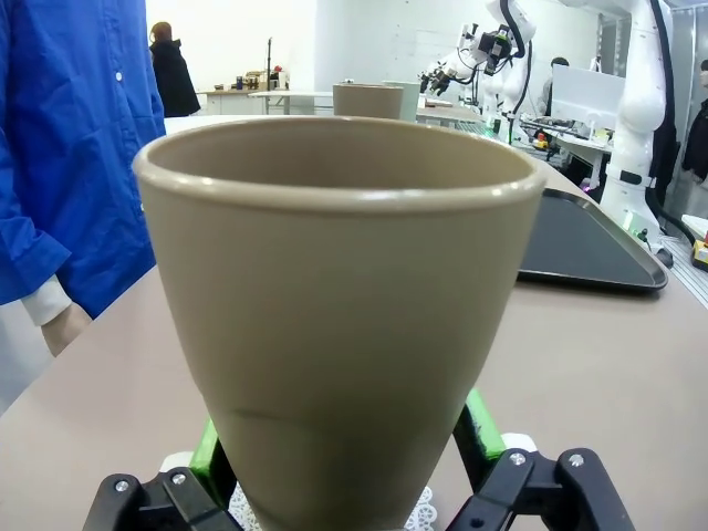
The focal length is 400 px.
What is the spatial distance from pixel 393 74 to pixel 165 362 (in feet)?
17.931

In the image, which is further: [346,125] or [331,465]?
[346,125]

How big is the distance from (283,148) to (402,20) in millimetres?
5578

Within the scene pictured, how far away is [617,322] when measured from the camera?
30.3 cm

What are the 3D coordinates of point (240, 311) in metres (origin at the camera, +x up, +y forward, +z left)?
(-0.007, 0.061, 0.017)

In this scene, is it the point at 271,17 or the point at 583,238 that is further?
the point at 271,17

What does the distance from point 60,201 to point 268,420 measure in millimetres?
524

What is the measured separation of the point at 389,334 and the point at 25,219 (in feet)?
1.714

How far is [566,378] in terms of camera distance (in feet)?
0.795

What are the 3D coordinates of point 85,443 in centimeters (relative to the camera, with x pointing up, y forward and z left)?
(-9.7, 17.5, 15.0)

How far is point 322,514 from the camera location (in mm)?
94

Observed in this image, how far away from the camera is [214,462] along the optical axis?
101 mm

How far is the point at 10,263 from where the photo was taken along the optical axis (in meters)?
0.354

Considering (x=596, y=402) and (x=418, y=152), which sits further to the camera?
(x=596, y=402)

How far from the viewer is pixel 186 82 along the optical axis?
352.5 cm

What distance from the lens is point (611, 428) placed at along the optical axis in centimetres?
20.0

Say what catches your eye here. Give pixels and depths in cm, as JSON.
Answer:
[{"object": "tray", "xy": [585, 238], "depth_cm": 46.5}, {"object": "cup", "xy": [336, 314], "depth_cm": 6.0}]

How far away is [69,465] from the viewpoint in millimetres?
159
